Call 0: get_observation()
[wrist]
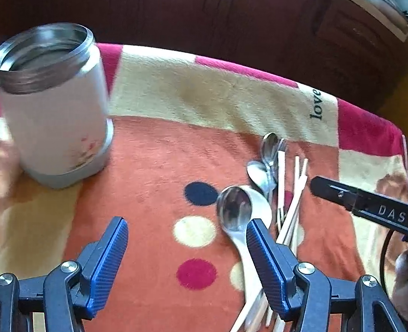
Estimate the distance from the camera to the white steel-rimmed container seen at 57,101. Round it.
0.13 m.

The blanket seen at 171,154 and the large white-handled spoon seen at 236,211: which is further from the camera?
The blanket.

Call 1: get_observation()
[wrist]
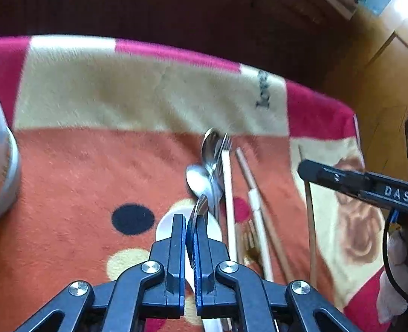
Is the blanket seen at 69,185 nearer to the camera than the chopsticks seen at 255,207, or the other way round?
The blanket.

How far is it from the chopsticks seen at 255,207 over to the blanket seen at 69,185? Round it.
0.18 m.

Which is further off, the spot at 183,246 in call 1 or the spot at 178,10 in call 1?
The spot at 178,10 in call 1.

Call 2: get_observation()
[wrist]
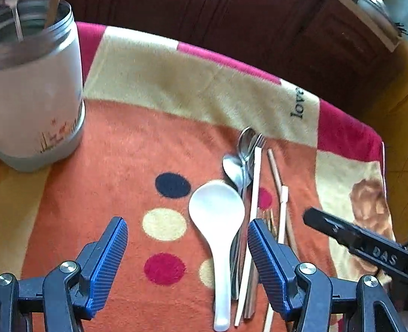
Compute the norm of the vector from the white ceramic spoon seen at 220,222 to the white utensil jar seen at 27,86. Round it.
0.20 m.

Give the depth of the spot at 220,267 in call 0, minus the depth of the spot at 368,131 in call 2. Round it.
-0.20 m.

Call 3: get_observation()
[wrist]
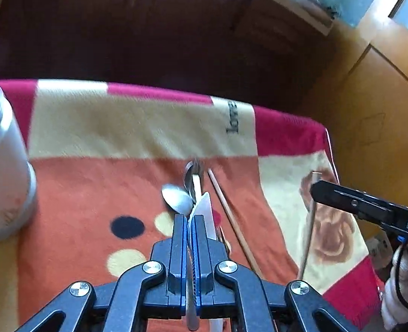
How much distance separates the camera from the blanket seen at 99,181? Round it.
0.25 m.

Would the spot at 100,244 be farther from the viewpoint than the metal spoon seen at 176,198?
No.

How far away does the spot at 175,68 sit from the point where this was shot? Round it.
0.97 m.

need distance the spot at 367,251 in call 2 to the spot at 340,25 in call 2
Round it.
1.00 m.

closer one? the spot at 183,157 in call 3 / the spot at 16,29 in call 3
The spot at 183,157 in call 3.

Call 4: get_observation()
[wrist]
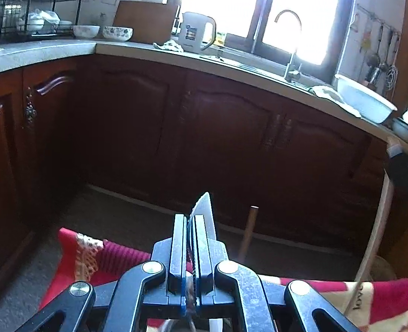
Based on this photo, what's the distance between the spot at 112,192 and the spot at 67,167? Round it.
0.31 m.

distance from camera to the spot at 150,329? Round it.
0.27 m.

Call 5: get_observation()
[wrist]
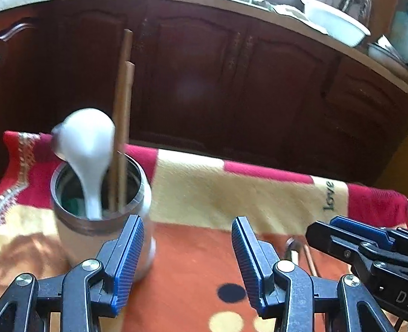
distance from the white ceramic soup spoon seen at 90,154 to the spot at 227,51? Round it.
0.79 m.

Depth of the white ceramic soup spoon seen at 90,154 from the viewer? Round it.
0.18 m.

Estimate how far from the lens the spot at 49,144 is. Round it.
0.29 m.

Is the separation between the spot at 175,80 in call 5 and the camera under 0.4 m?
No.

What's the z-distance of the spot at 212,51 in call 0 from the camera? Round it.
0.91 m.

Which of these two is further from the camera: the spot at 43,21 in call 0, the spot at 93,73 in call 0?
The spot at 43,21 in call 0.

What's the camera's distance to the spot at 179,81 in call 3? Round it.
1.04 m.

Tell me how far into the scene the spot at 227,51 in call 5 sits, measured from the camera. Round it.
0.82 m.

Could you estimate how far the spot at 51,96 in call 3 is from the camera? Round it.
0.23 m.

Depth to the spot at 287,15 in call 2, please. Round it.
0.75 m.

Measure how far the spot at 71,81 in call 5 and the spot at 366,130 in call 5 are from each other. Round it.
1.44 m.

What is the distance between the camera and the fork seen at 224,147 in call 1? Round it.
0.25 m.

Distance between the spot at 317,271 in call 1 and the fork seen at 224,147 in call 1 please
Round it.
0.18 m.

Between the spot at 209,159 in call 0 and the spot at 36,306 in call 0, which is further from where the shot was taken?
The spot at 209,159 in call 0.

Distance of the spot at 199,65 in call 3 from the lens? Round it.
0.99 m.

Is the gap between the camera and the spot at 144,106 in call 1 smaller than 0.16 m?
No.

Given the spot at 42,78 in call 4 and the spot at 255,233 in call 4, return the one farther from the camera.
The spot at 255,233 in call 4.

